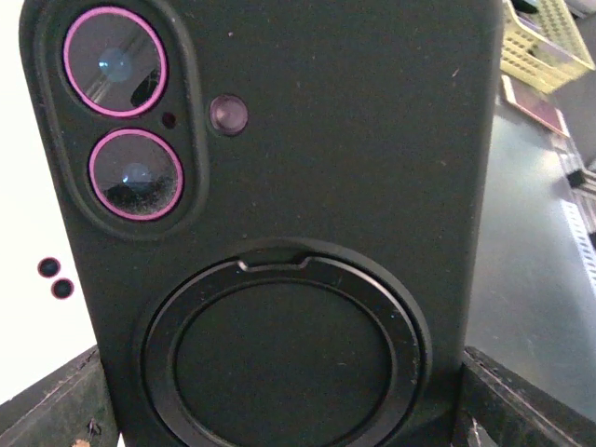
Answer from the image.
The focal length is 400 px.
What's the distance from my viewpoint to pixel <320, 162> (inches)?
It's roughly 2.6 inches from the lens.
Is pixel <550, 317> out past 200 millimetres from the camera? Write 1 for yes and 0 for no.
1
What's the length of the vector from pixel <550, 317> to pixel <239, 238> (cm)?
My estimate is 57.6 centimetres.
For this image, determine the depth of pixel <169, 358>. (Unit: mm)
Depth: 74 millimetres.
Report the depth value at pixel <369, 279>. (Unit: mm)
Maybe 71 millimetres.
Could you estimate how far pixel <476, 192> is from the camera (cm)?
The depth is 6.9 centimetres.
